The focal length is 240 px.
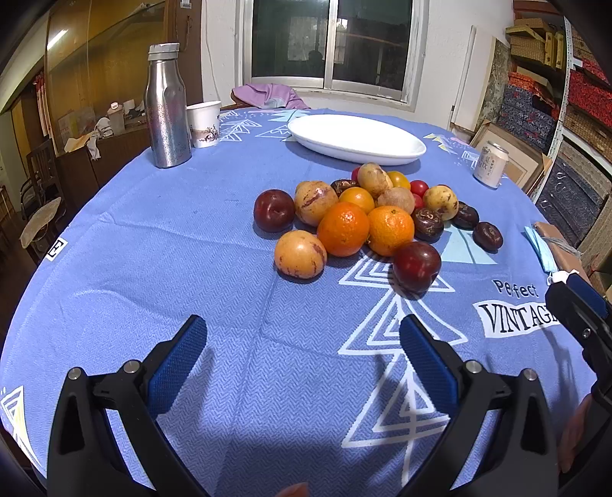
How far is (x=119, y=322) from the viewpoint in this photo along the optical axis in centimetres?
13.6

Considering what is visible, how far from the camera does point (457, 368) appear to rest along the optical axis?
2.47 inches

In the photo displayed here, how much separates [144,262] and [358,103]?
1.517 metres

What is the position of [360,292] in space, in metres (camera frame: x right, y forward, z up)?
(0.045, 0.178, -0.032)

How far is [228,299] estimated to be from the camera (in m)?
0.166

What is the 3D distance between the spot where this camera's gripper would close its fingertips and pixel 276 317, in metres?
0.034

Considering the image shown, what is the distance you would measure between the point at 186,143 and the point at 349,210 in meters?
0.317

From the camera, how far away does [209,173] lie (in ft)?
1.021

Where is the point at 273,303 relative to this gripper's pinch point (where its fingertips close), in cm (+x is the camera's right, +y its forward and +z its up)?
(-2.1, 3.5, -0.2)

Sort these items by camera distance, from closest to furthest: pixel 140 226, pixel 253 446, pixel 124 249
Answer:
pixel 253 446 < pixel 124 249 < pixel 140 226

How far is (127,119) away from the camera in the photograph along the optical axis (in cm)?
98.3

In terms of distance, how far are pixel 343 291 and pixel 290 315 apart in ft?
0.154

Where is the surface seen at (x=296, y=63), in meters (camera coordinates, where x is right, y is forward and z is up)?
(-0.039, 1.190, 1.249)

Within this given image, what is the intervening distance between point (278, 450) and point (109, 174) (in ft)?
4.894

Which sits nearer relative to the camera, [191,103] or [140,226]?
[140,226]

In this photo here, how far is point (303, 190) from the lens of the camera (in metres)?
0.214

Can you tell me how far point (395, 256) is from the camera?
0.181 meters

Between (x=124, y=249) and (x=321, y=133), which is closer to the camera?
(x=124, y=249)

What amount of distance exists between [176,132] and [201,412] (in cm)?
37.8

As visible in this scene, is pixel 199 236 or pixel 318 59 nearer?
pixel 199 236

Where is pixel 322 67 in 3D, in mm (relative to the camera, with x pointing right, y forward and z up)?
(132, 1195, 1216)

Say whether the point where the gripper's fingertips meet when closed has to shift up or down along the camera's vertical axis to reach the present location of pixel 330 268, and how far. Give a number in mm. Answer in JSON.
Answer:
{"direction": "up", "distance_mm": 21}

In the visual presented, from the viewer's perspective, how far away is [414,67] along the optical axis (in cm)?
106.8

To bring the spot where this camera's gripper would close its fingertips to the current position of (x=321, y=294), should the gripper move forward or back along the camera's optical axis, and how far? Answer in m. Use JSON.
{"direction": "forward", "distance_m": 0.046}

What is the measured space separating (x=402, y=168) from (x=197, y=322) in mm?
377

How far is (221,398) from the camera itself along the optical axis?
4.45 inches

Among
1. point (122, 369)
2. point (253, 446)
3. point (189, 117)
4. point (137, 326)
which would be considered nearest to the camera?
point (122, 369)
